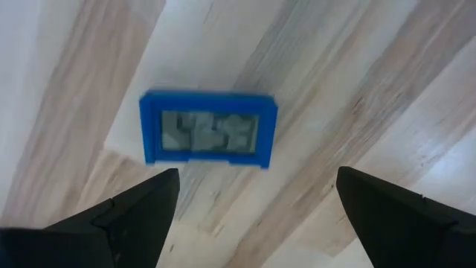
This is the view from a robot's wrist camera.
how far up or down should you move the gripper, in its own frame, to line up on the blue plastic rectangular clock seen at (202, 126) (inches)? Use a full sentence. In gripper coordinates, the vertical correction needed to align with the blue plastic rectangular clock seen at (202, 126) is 0.8 in up.
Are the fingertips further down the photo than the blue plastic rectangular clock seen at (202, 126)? Yes.
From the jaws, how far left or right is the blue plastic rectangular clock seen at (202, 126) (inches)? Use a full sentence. In the left-right direction, the blue plastic rectangular clock seen at (202, 126) is displaced from the claw by 1.1 in to the left.
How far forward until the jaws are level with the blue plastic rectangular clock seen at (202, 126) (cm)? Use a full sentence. Depth-wise, along the approach, the blue plastic rectangular clock seen at (202, 126) lies in front of the fingers by 1.5 cm.
